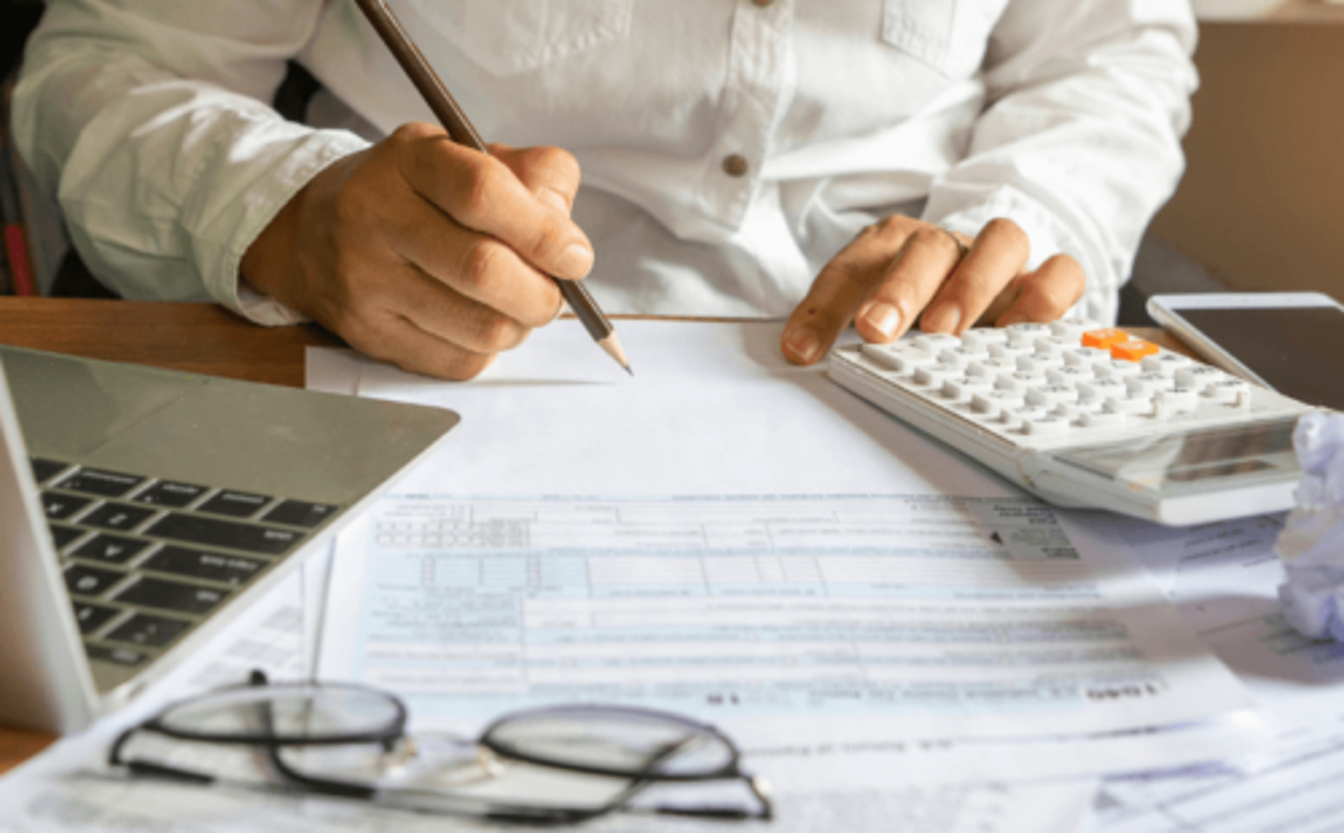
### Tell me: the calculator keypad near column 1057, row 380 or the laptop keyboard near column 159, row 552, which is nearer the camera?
laptop keyboard

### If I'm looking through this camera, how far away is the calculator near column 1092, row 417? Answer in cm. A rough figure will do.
46

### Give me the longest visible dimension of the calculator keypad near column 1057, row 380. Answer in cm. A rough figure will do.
13

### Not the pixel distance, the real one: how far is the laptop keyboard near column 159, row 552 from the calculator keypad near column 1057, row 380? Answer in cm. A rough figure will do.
30

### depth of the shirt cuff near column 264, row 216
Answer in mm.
545

